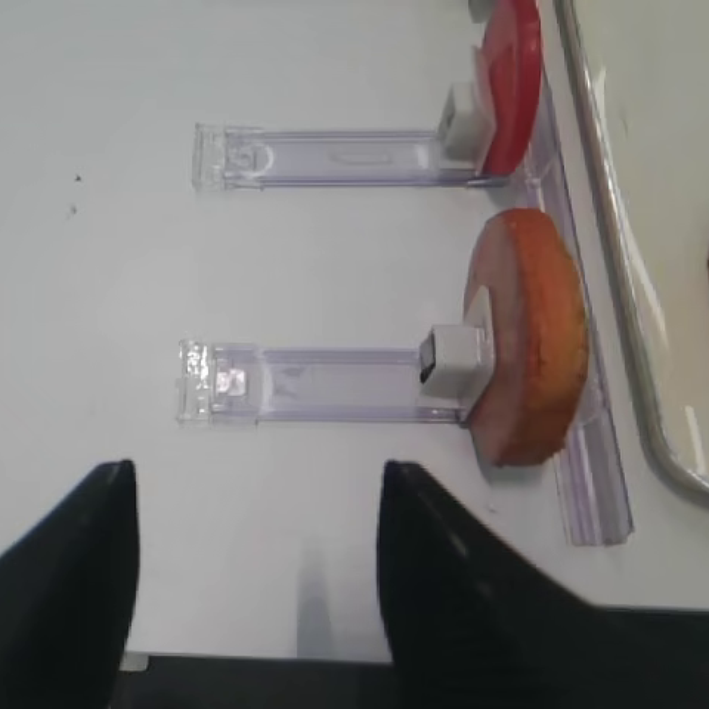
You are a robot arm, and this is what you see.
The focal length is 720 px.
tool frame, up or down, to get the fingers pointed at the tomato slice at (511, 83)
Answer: up
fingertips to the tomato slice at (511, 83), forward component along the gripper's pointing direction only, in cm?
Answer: 22.9
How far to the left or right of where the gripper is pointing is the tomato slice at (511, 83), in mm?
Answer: right 113
